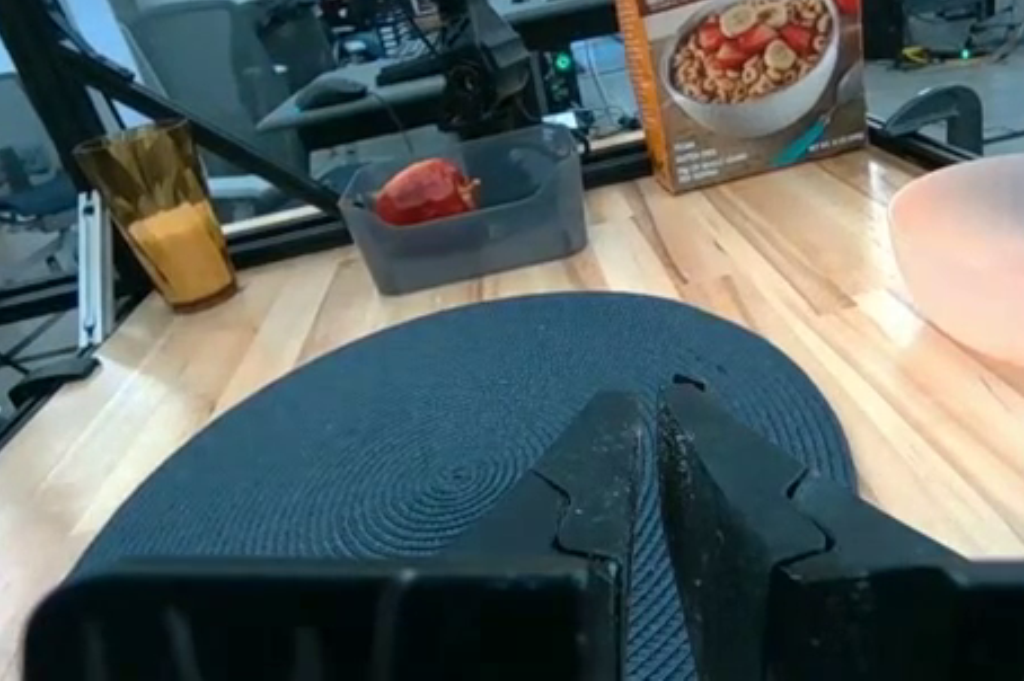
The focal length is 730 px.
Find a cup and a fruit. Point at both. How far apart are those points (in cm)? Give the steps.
Cup: at (140, 163), depth ≈ 61.0 cm
Fruit: at (431, 192), depth ≈ 62.5 cm
Gap in the image plane ≈ 24.5 cm
Depth gap = 62.5 - 61.0 = 1.5 cm
Total distance = √(gap in the image plane² + depth gap²) = √(24.5² + 1.5²) = 24.5 cm
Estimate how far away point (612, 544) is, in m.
0.061
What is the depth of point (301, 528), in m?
0.357
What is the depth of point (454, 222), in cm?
58.2
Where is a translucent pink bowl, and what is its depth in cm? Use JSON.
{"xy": [1022, 228], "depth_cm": 45.5}
